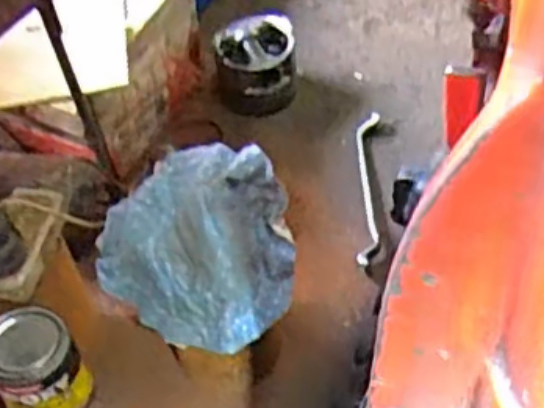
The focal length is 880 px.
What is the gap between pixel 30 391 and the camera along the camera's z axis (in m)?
0.69

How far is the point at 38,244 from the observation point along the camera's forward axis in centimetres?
72.5

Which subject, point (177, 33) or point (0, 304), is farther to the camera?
point (177, 33)

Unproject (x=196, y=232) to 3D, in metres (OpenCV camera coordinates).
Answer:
(-0.057, 0.022, 0.678)

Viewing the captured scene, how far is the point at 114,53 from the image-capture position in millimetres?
877

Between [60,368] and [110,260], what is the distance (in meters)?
0.09

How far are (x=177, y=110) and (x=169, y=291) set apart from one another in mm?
404

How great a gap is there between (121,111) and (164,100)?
75 mm

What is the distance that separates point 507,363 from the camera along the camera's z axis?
0.979 ft

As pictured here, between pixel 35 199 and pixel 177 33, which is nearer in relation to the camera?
pixel 35 199

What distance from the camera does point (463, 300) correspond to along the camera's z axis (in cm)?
29.4

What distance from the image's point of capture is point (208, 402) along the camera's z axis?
0.83 metres

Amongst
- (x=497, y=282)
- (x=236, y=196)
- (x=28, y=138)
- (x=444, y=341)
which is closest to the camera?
(x=497, y=282)

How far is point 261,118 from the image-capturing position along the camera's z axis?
1.05m

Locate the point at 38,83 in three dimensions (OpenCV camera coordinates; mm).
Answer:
(-233, -120, 908)

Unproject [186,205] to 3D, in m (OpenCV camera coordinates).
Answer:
(-0.066, 0.002, 0.698)

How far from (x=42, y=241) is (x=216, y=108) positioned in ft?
1.26

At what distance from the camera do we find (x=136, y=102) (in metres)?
0.97

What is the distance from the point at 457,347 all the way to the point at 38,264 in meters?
0.48

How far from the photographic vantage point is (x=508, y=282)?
0.27 m

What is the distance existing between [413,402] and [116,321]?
1.930ft

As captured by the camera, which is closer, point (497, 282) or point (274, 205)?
point (497, 282)

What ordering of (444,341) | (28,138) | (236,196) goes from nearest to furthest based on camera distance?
(444,341) < (236,196) < (28,138)
